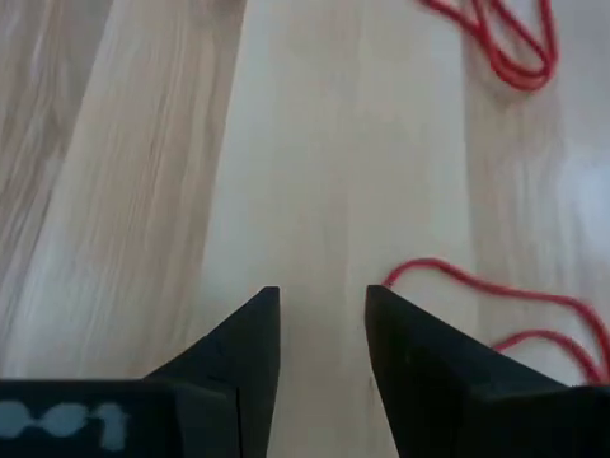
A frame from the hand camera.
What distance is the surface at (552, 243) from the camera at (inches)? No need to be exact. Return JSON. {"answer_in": 6}
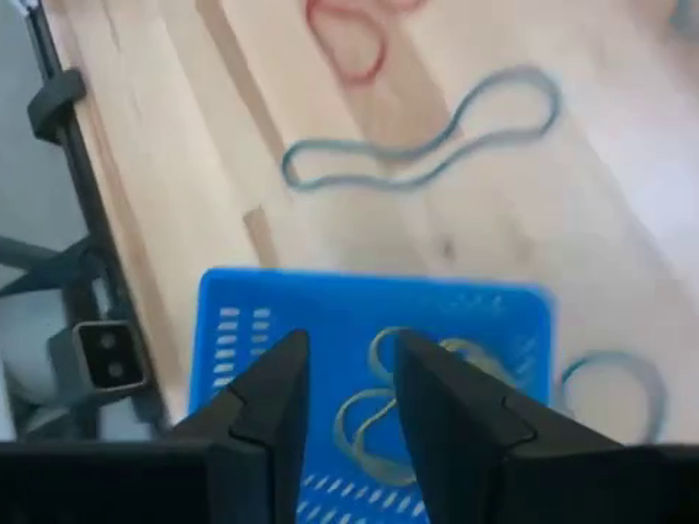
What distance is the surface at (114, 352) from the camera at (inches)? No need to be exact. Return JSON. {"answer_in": 11}
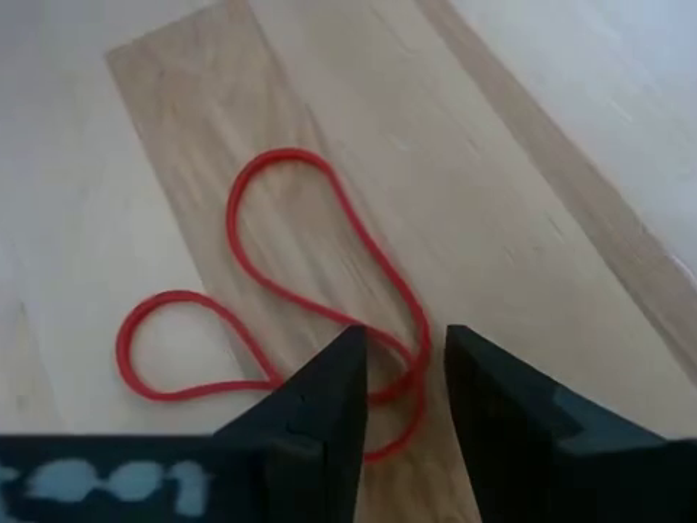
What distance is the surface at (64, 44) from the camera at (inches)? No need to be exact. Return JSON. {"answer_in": 6}
